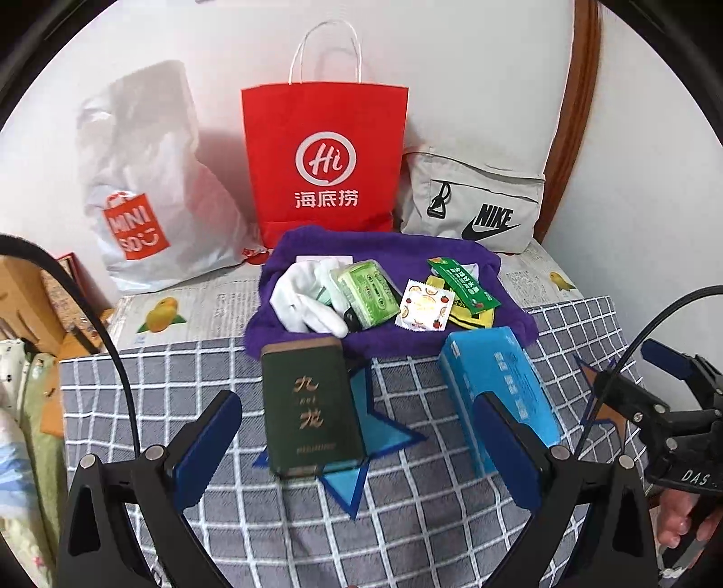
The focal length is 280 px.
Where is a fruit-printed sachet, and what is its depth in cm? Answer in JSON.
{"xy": [422, 308], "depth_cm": 35.1}
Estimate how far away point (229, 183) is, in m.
0.46
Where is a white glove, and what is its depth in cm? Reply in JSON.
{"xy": [303, 303], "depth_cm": 30.2}
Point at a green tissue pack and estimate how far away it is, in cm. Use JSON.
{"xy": [368, 294], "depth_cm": 33.1}
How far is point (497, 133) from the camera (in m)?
0.48
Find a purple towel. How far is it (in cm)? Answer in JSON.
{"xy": [383, 253], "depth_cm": 45.2}
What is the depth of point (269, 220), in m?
0.42
